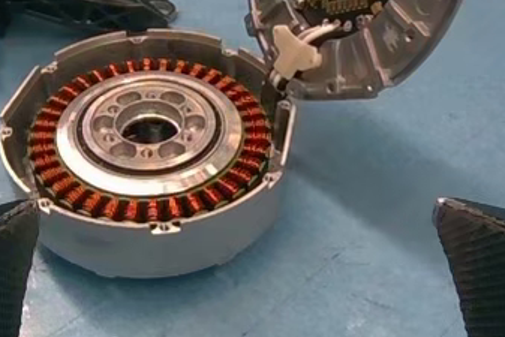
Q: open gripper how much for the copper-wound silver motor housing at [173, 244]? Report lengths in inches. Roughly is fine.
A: It measures about 4 inches.
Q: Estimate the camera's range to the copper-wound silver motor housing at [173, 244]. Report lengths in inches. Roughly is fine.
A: Maybe 7 inches.
